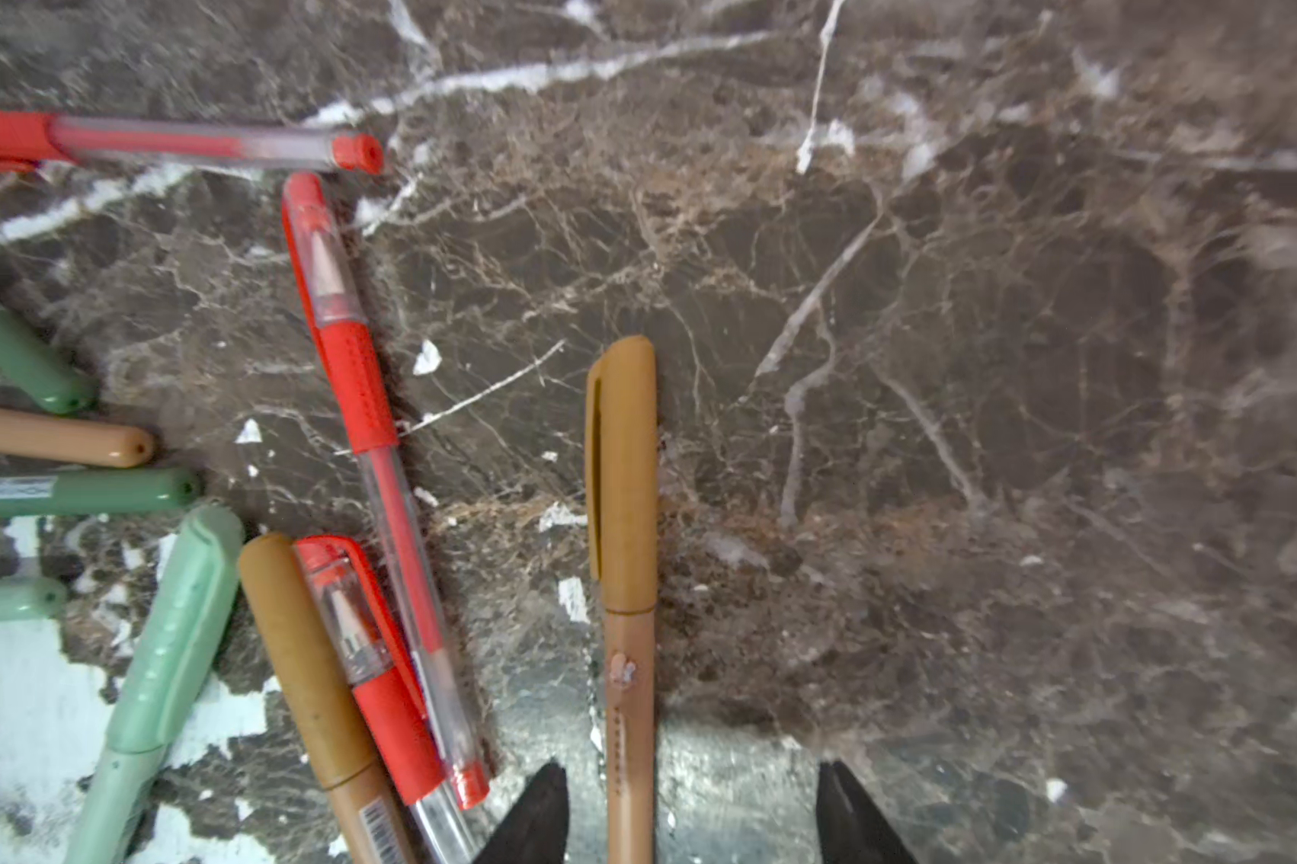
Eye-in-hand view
<question>From the image, estimate how long the tan-brown cap seen at <289, 623> really is. I need it in cm. Format: JSON</question>
<answer>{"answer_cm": 6}</answer>
<question>From the camera, how far is the mid green pen seen at <177, 645>? I need it in cm. Format: JSON</question>
<answer>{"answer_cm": 13}</answer>
